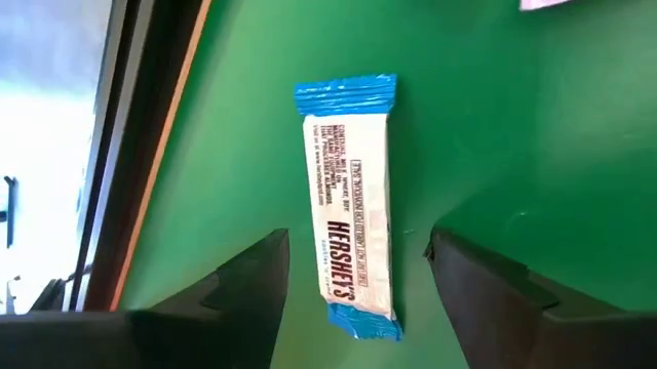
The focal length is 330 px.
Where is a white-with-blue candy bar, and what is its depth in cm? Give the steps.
Pixel: (349, 201)
Edge pixels: (344, 79), (350, 334)
Apparent size = sqrt((350 - 344)^2 + (334 - 79)^2) = 255 px
Actual size: about 9.0 cm
Depth = focal length * actual size / apparent size = 330 * 9.0 / 255 = 11.6 cm
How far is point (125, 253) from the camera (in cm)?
18.8
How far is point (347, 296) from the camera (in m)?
0.12
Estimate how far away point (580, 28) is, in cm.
7.4
